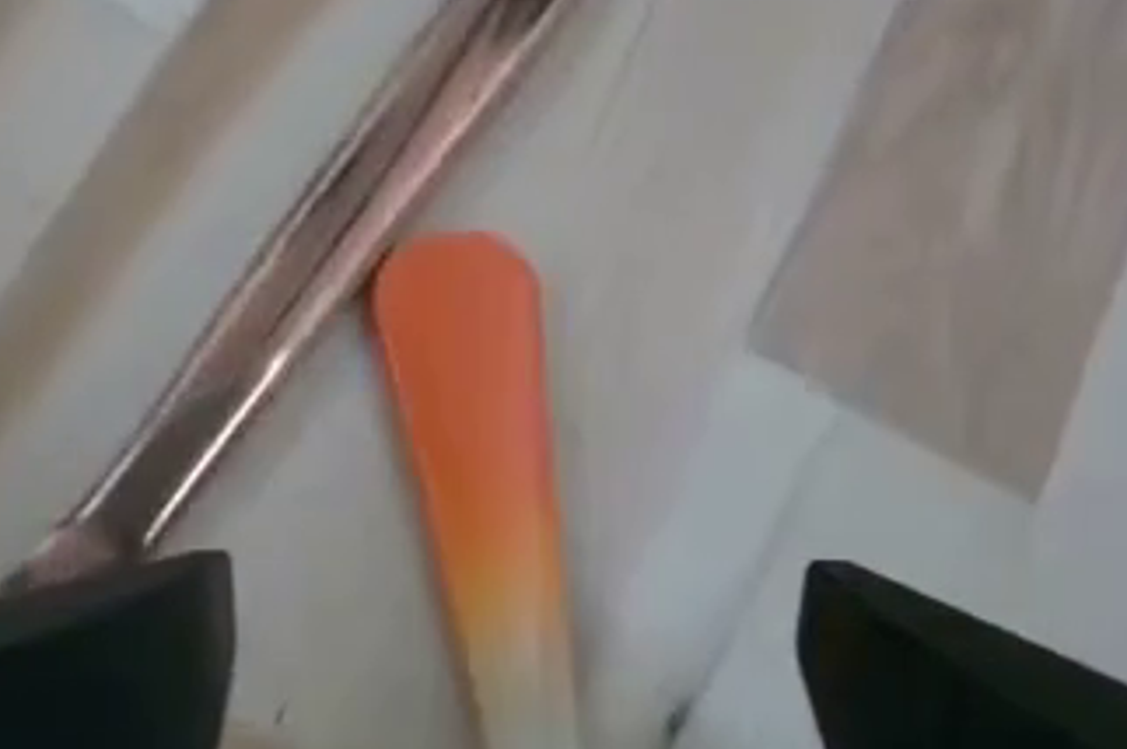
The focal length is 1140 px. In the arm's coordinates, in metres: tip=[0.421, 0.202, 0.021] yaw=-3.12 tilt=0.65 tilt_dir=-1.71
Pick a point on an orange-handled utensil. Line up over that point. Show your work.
Orange-handled utensil: at (470, 491)
Spot straight below the gripper: (472, 635)
Gap right in the picture: about 0.000 m
Gap up in the picture: about 0.018 m
Picture right, in the arm's axes = (cos(yaw), sin(yaw)) = (cos(-3.12), sin(-3.12)) = (-1.000, -0.022)
Picture up, in the arm's axes = (-sin(yaw), cos(yaw)) = (0.022, -1.000)
Move = gap right * picture right + gap up * picture up = 0.000 * (-1.000, -0.022) + 0.018 * (0.022, -1.000) = (0.000, -0.018) m
Goal = tip + move = (0.421, 0.202) + (0.000, -0.018) = (0.421, 0.184) m
Distance to move = sqrt(0.000^2 + (-0.018)^2) = 0.018 m
Lined up before moving (within 0.02 m)? 0.018 < 0.02, so yes
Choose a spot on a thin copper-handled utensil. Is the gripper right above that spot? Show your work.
Thin copper-handled utensil: at (327, 222)
Spot straight below the gripper: (472, 635)
Gap right in the picture: about -0.019 m
Gap up in the picture: about 0.053 m
Picture right, in the arm's axes = (cos(yaw), sin(yaw)) = (cos(-3.12), sin(-3.12)) = (-1.000, -0.022)
Picture up, in the arm's axes = (-sin(yaw), cos(yaw)) = (0.022, -1.000)
Move = gap right * picture right + gap up * picture up = -0.019 * (-1.000, -0.022) + 0.053 * (0.022, -1.000) = (0.020, -0.053) m
Goal = tip + move = (0.421, 0.202) + (0.020, -0.053) = (0.441, 0.149) m
Distance to move = sqrt(0.020^2 + (-0.053)^2) = 0.057 m
Lined up (within 0.02 m)? 0.057 >= 0.02, so no
